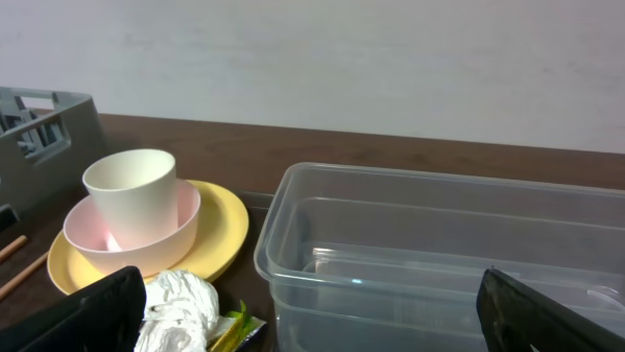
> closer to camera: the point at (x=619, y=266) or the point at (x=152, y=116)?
the point at (x=619, y=266)
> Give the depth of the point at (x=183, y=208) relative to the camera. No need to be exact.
337 mm
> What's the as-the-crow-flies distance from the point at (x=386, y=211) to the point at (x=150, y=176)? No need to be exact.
225 mm
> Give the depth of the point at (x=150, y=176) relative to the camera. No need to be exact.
319 mm
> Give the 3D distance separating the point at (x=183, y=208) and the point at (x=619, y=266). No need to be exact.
409 mm
